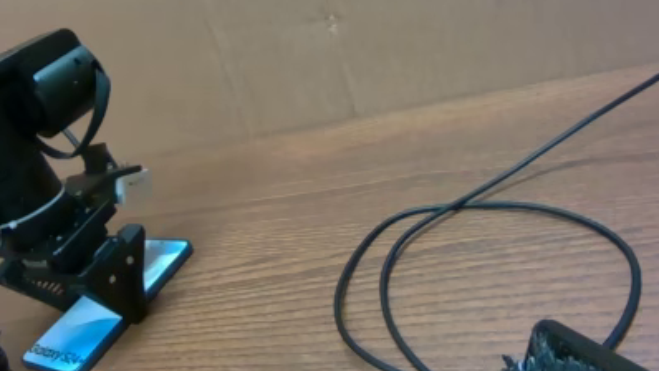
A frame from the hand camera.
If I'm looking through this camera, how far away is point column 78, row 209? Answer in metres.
0.392 m
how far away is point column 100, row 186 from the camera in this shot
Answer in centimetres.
41.9 cm
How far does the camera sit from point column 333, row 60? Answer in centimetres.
61.9 cm
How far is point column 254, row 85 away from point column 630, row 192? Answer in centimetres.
42.1 cm
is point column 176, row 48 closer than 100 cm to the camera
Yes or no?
yes
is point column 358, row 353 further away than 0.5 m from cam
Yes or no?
no
